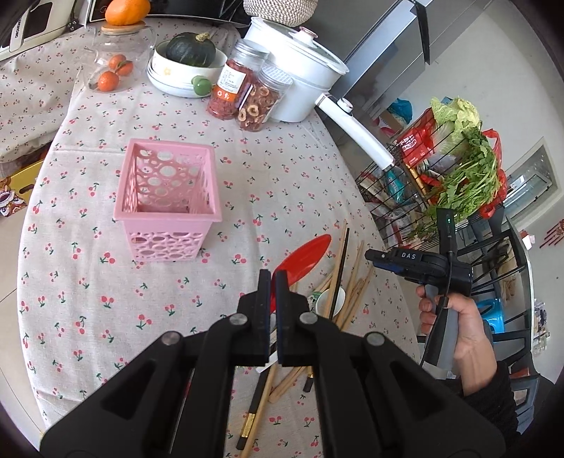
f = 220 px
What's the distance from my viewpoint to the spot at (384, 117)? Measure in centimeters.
214.4 centimeters.
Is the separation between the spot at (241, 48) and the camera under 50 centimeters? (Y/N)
Y.
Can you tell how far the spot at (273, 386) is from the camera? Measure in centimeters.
18.9 centimeters.
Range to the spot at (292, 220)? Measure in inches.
12.8 inches.
